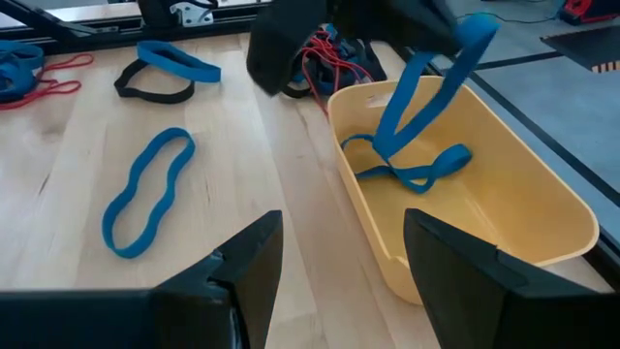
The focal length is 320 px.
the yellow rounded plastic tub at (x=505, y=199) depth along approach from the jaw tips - 6.2 inches
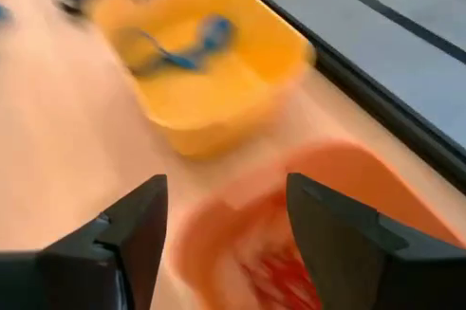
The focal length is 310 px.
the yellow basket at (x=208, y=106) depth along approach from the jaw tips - 8.7 inches
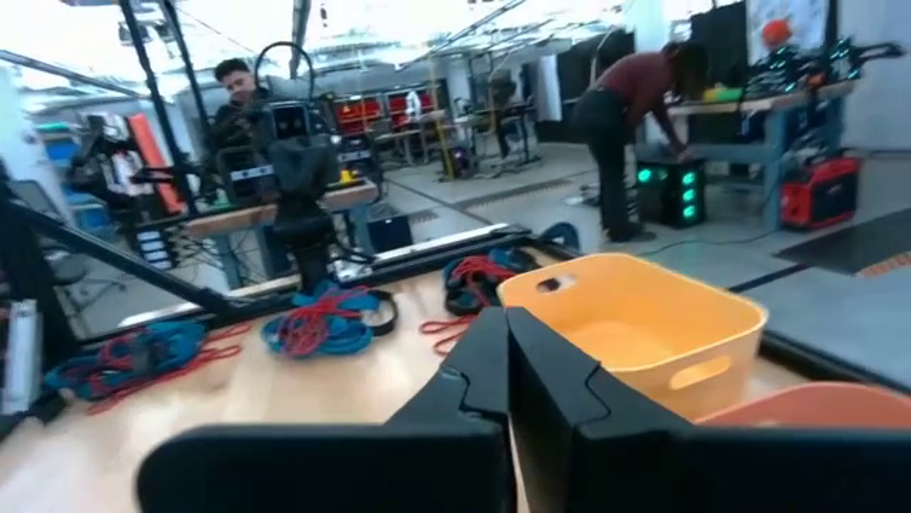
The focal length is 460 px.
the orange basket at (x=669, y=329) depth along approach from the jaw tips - 10.9 inches
